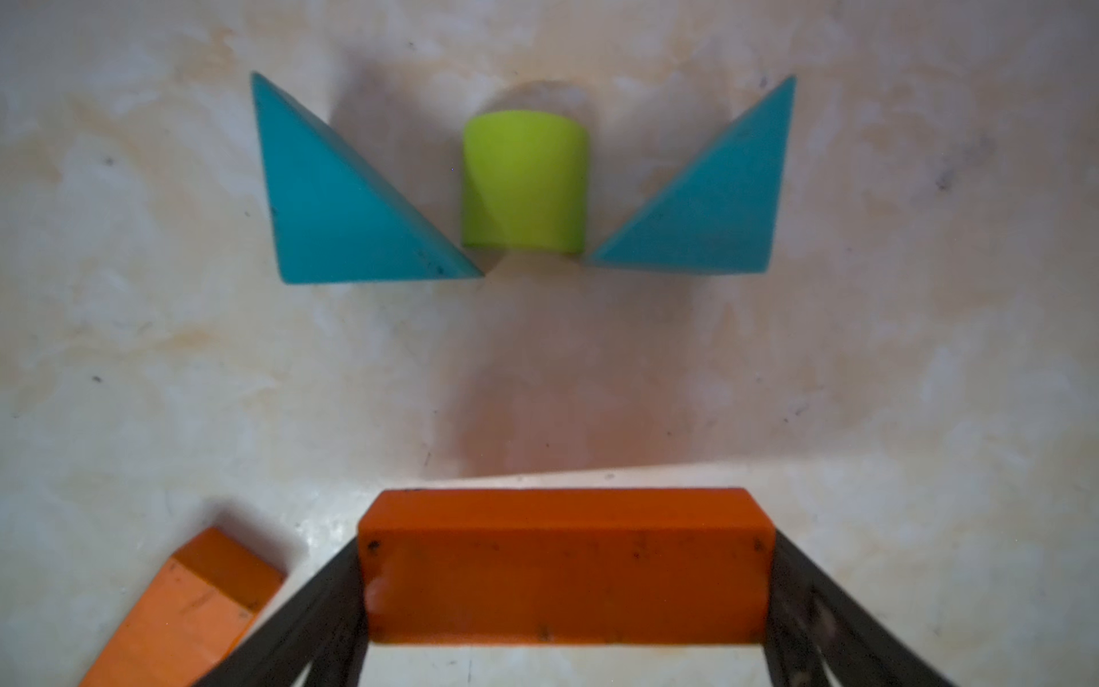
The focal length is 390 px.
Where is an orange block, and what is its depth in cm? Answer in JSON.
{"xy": [564, 565], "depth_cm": 8.1}
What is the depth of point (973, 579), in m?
0.138
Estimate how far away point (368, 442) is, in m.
0.120
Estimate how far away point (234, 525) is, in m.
0.121
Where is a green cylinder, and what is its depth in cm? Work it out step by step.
Pixel: (523, 179)
Edges: (463, 177), (587, 184)
Size in pixels = sqrt((587 - 463)^2 + (184 - 177)^2) = 124 px
True size ≈ 3.3 cm
Distance from the camera = focal length * true size / size in pixels = 390 * 3.3 / 124 = 10.4 cm
